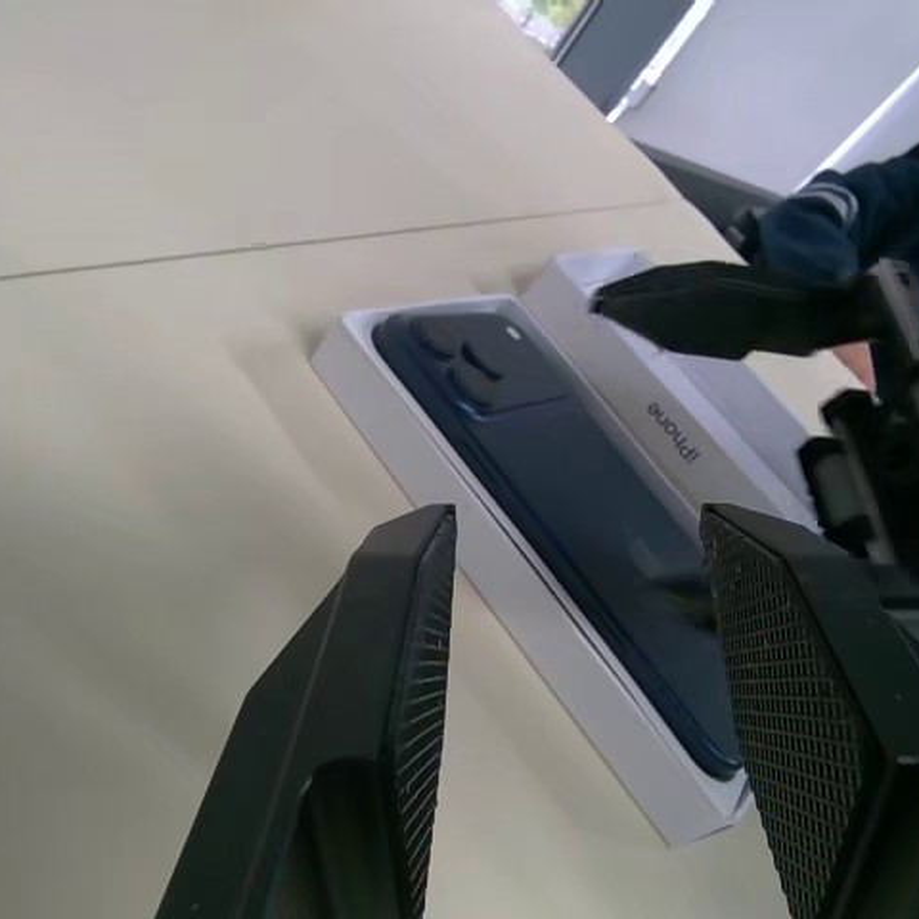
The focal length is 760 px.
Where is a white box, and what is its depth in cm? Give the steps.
Location: (688, 805)
Edge pixels: (341, 323), (718, 827)
Apparent span = √((718 − 341)² + (827 − 323)²) = 629 px
Actual span ≈ 16.9 cm
Distance from the camera = focal length × actual span ÷ apparent span = 760 × 16.9 ÷ 629 = 20.4 cm
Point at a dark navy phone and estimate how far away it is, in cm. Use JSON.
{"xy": [508, 412], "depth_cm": 23.5}
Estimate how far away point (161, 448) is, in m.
0.179
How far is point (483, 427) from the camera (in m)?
0.222
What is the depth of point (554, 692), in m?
0.204
